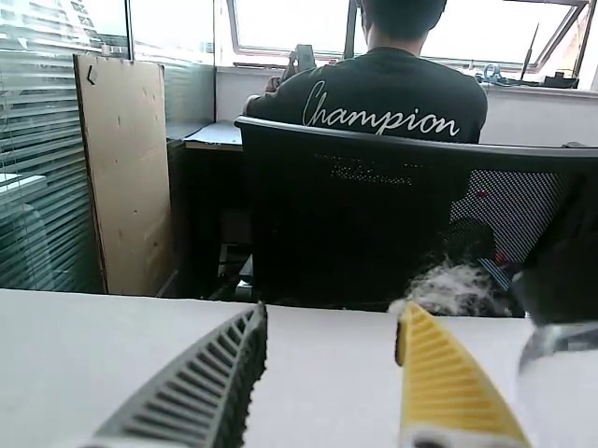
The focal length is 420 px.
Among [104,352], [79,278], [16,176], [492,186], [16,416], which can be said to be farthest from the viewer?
[79,278]

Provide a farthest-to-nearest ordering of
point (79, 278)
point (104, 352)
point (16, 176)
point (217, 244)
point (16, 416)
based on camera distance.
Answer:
point (217, 244), point (79, 278), point (16, 176), point (104, 352), point (16, 416)

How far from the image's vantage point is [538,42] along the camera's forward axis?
2035 mm

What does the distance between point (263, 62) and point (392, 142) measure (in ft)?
5.90

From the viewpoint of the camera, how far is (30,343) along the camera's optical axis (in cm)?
38.3

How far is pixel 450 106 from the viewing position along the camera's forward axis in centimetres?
75.1

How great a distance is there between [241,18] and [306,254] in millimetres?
1767

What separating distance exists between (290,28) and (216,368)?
7.115 ft

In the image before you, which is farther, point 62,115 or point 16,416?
point 62,115

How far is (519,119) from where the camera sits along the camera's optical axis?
6.356ft

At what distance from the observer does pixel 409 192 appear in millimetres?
526

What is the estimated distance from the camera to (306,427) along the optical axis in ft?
1.02

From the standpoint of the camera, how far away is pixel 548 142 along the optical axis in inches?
77.72

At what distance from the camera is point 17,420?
30.1 cm

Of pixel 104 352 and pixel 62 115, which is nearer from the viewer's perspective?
pixel 104 352

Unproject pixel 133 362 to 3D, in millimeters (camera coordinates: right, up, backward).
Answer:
(-144, -119, -366)

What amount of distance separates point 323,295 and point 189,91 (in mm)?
1156

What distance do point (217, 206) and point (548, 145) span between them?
5.157 feet

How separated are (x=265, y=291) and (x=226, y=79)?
143.9 centimetres

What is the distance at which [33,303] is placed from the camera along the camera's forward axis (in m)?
0.44

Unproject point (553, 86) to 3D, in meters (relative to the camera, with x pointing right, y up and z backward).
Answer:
(1.158, 0.633, -1.927)

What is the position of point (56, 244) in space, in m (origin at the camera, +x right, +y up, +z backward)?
(-0.482, -0.038, -0.838)

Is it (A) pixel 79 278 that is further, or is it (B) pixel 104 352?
(A) pixel 79 278
